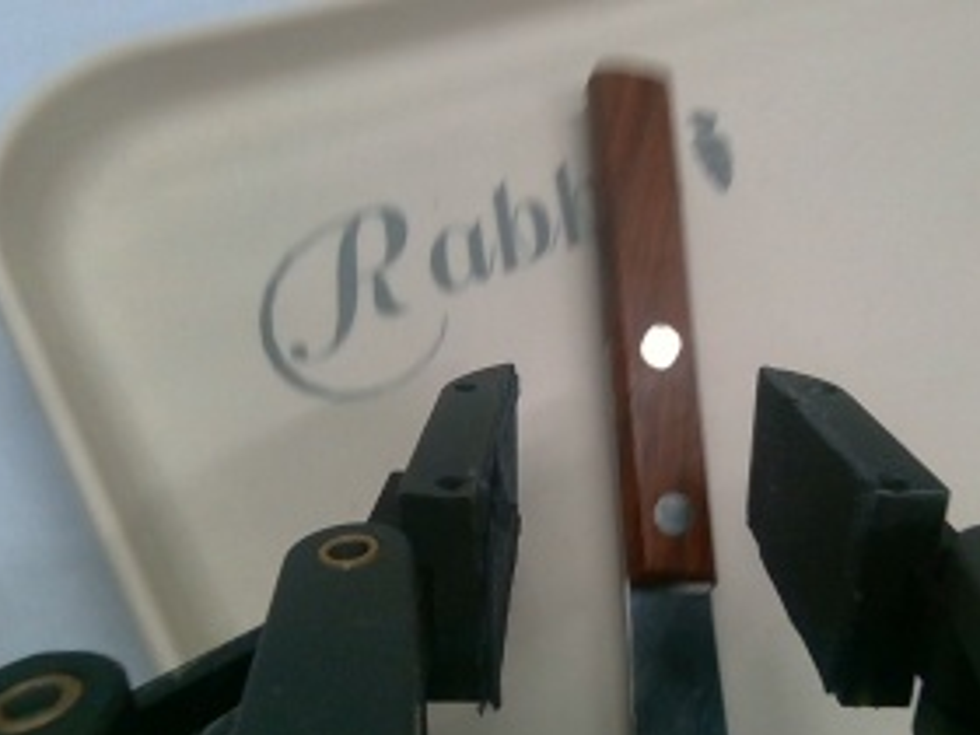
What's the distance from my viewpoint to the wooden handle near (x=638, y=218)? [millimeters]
136 millimeters
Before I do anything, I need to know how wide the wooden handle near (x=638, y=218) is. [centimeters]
1.5 centimeters
